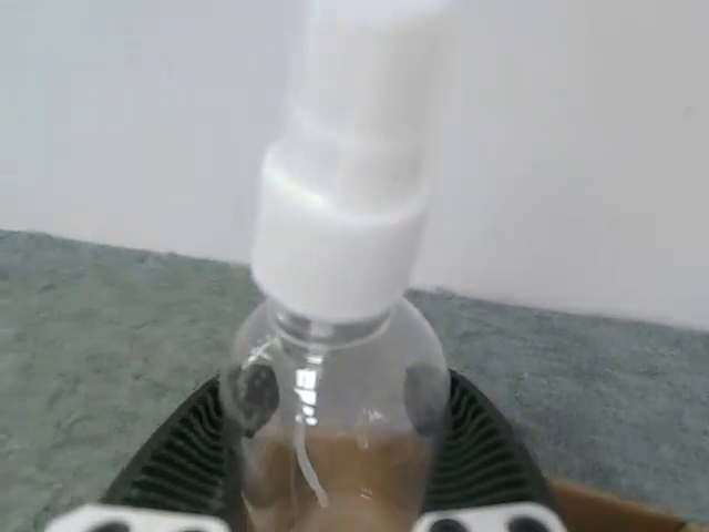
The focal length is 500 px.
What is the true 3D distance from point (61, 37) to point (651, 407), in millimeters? 508 millimeters
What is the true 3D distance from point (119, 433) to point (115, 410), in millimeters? 18 millimeters
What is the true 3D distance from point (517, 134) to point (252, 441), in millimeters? 312 millimeters
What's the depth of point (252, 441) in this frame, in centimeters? 10.3 centimeters
